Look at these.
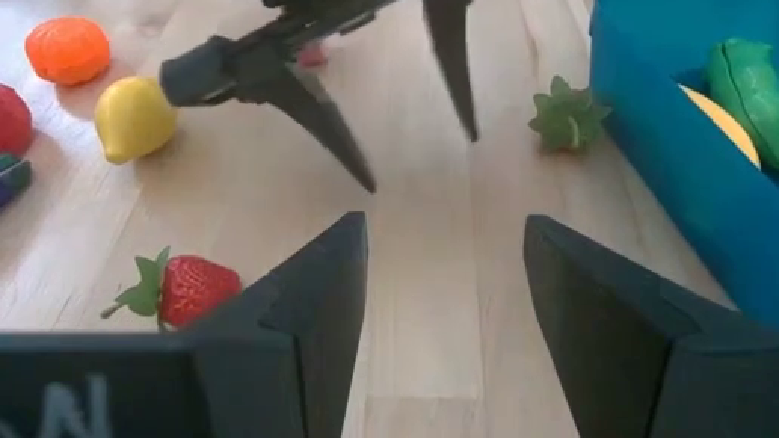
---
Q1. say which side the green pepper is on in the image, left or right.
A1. right

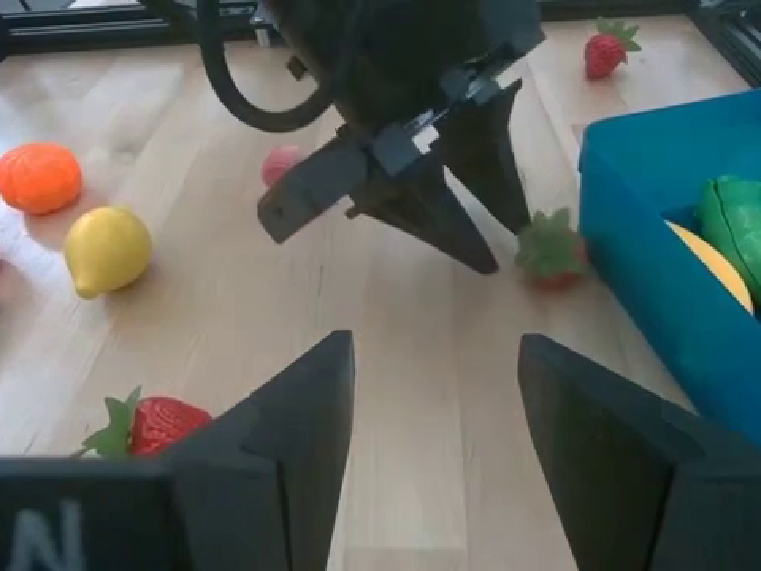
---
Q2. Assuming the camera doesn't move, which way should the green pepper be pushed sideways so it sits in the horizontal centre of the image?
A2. left

